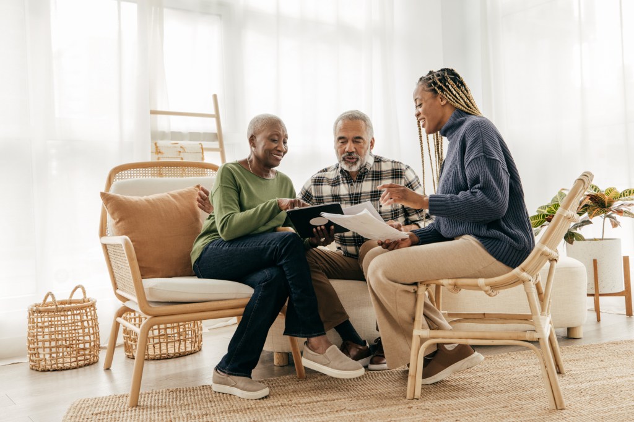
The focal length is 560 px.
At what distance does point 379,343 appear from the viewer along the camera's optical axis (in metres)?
2.15

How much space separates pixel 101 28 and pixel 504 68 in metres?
2.73

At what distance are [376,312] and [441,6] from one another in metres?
3.35

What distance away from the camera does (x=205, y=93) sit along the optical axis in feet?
11.0

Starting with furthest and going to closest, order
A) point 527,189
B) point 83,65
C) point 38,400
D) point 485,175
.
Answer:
point 527,189, point 83,65, point 38,400, point 485,175

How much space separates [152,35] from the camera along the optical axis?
311cm

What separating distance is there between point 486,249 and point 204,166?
4.86 feet

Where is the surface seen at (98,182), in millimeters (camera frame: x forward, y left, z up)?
(2939, 1148, 148)

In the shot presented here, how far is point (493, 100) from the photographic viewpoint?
411 cm

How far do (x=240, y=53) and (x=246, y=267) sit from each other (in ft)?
6.38

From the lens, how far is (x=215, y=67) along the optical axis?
11.1ft

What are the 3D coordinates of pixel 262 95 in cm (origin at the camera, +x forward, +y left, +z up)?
(353, 35, 73)

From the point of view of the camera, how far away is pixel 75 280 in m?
2.86

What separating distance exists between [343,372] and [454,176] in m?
0.72

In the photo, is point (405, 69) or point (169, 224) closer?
point (169, 224)

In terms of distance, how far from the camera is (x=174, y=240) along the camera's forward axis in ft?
7.13

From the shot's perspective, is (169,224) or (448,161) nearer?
(448,161)

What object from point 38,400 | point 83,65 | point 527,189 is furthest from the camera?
point 527,189

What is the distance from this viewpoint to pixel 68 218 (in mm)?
2848

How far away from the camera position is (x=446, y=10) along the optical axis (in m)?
4.39

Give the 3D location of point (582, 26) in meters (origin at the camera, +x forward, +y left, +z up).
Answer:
(3.58, -1.70, 1.18)

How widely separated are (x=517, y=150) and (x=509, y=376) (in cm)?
242

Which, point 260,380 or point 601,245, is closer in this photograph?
point 260,380
